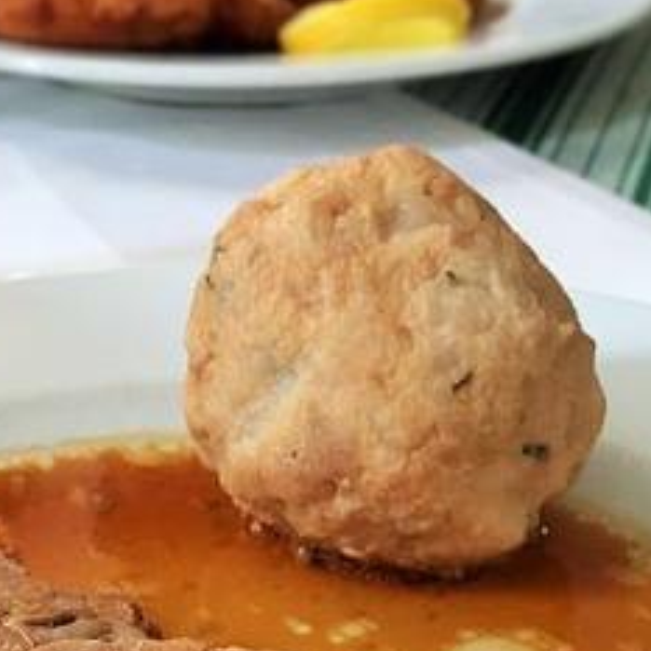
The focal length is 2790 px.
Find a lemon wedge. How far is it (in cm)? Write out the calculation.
Location: (381, 20)
Endpoints: (280, 34), (467, 6)
Size in pixels = sqrt((467 - 280)^2 + (34 - 6)^2) = 189 px
Actual size ≈ 6.0 cm
Distance from the camera = focal length * actual size / size in pixels = 2790 * 6.0 / 189 = 88.6 cm
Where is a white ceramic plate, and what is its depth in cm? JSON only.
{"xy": [526, 26], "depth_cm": 90.3}
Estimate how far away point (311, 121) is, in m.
0.900
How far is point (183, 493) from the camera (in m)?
0.702
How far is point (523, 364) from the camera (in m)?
0.649
